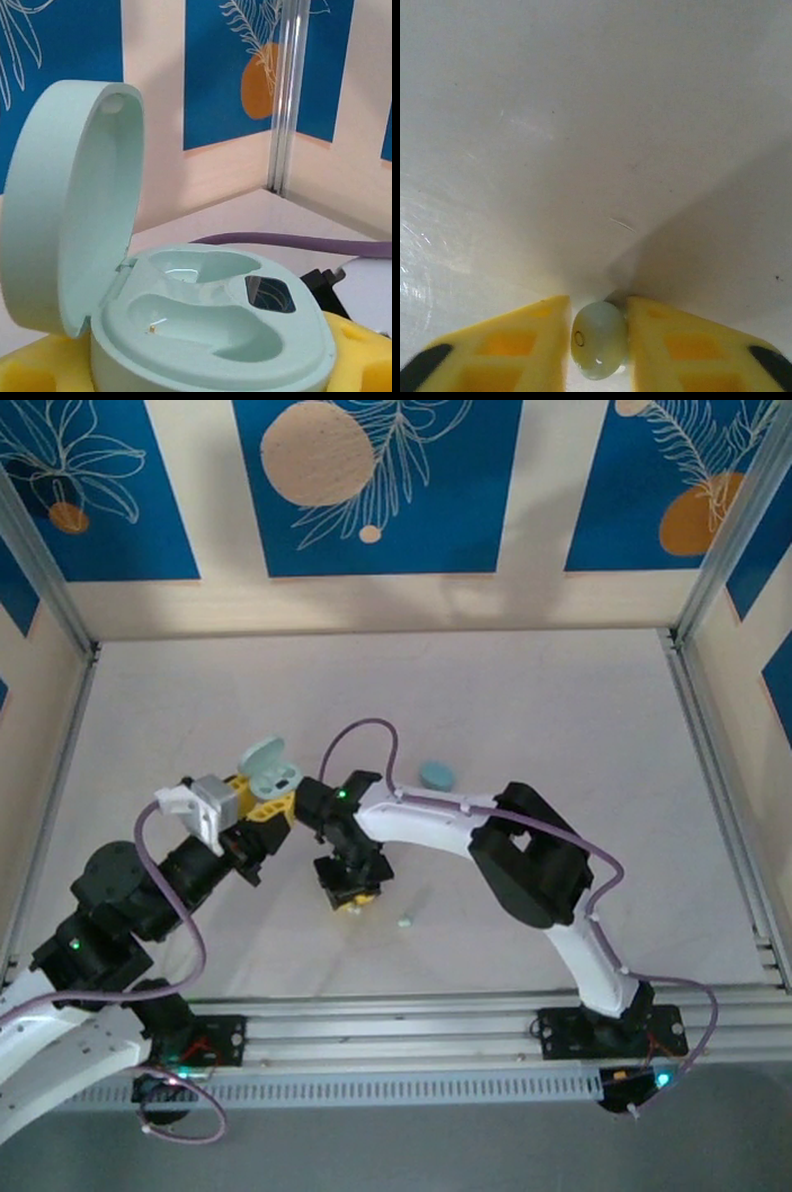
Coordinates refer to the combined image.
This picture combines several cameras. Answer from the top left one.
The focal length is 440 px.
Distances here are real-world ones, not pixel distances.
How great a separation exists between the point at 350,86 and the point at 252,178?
29.4cm

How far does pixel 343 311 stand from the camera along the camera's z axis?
0.182 m

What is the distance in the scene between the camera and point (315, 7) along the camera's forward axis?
86.5cm

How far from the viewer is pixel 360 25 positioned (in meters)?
0.805

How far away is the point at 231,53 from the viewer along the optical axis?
2.749 feet

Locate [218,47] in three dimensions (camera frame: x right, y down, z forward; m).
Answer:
(0.043, -0.276, 0.814)

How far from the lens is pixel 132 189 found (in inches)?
4.00

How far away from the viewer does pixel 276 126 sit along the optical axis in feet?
3.251

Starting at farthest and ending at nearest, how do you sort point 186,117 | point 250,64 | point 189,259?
point 250,64
point 186,117
point 189,259

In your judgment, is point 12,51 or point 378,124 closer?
point 12,51

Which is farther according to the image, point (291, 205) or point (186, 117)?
point (291, 205)

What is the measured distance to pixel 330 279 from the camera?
0.198 meters

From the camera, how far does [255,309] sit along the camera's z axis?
7.3 cm

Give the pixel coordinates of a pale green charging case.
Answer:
(206, 348)

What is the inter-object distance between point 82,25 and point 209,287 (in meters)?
0.638

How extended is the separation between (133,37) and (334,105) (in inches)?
17.20

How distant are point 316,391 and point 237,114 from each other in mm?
870

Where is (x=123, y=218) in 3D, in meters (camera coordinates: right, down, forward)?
(-0.016, 0.005, 0.100)
